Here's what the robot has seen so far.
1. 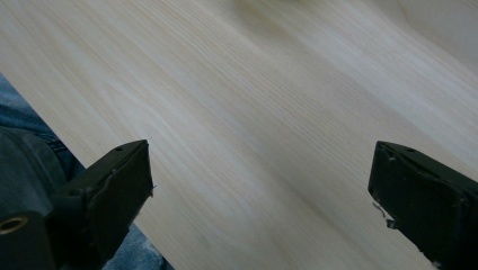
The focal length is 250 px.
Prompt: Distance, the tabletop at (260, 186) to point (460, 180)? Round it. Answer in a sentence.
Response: As the crow flies, the tabletop at (260, 186) to point (460, 180) is 12 centimetres.

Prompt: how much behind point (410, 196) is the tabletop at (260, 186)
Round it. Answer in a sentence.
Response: Compared with point (410, 196), the tabletop at (260, 186) is farther from the lens by 10 centimetres.

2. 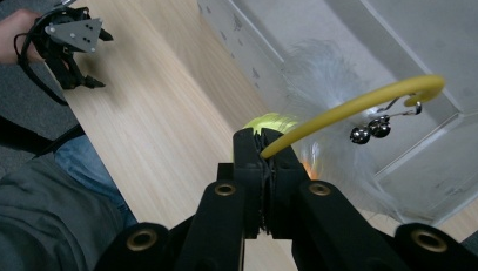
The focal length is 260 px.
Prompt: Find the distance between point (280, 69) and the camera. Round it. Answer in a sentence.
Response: Judging by eye, point (280, 69) is 29 centimetres from the camera.

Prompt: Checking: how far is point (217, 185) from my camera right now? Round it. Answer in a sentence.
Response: The camera sees point (217, 185) at a depth of 8 centimetres.

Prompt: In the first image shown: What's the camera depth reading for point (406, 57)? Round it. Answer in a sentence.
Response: The range from the camera to point (406, 57) is 16 centimetres.

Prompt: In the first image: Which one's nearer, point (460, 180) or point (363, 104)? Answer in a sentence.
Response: Of point (460, 180) and point (363, 104), the one in front from the camera's view is point (460, 180).

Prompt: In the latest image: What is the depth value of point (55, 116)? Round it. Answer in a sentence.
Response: From the lens, point (55, 116) is about 117 centimetres away.

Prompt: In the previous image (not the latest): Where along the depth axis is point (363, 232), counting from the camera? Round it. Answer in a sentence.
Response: Seen from the camera, point (363, 232) lies at a depth of 16 centimetres.

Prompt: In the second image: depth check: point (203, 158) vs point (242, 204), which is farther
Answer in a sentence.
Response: Of point (203, 158) and point (242, 204), the more distant from the viewpoint is point (203, 158).

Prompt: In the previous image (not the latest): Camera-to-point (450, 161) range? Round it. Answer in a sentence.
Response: Point (450, 161) is at a depth of 15 centimetres.

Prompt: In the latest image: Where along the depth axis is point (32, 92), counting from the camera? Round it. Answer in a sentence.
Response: Looking through the camera, point (32, 92) is about 119 centimetres away.

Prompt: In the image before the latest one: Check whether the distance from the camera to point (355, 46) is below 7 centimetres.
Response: no

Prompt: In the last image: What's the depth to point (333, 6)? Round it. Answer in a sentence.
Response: Point (333, 6) is at a depth of 49 centimetres.

